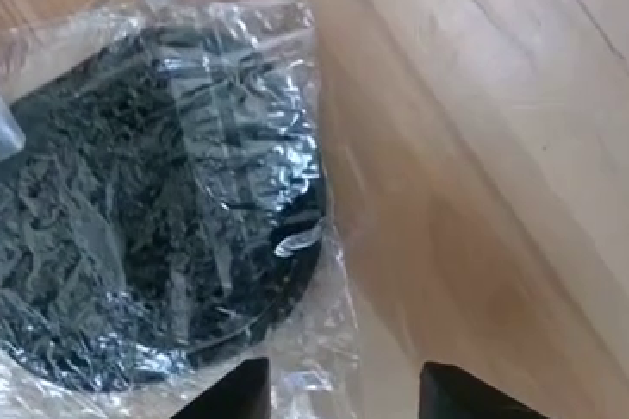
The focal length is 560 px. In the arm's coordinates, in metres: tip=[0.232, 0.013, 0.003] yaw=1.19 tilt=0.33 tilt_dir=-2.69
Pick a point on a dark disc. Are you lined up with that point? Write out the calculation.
Dark disc: pixel (143, 226)
Going straight down, the gripper lands at: (359, 358)
Error right in the picture ≈ -0.047 m
Error up in the picture ≈ 0.029 m
Picture right, in the arm's axes = (cos(yaw), sin(yaw)) = (cos(1.19), sin(1.19)) = (0.372, 0.928)
Picture up, in the arm's axes = (-sin(yaw), cos(yaw)) = (-0.928, 0.372)
Move = error right * picture right + error up * picture up = -0.047 * (0.372, 0.928) + 0.029 * (-0.928, 0.372) = (-0.044, -0.033) m
Target = tip + move = (0.232, 0.013) + (-0.044, -0.033) = (0.188, -0.020) m
Length of the move = sqrt((-0.044)^2 + (-0.033)^2) = 0.055 m
Lined up (within 0.02 m)? 0.055 >= 0.02, so no
